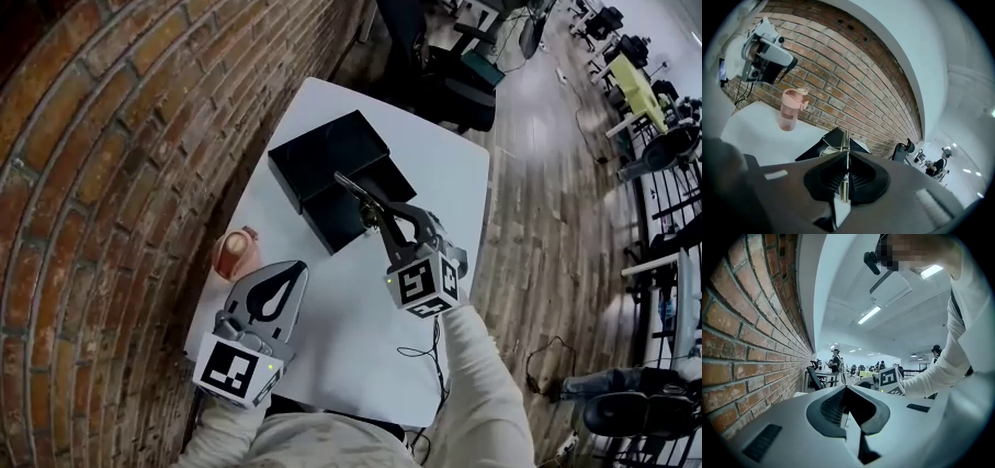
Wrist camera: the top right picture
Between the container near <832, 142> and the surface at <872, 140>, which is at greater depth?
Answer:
surface at <872, 140>
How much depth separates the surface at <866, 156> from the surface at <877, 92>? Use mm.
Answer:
398
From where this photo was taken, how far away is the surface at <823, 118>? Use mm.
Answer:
487
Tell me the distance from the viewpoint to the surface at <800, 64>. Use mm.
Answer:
291
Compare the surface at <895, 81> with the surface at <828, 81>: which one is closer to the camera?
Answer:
surface at <828, 81>
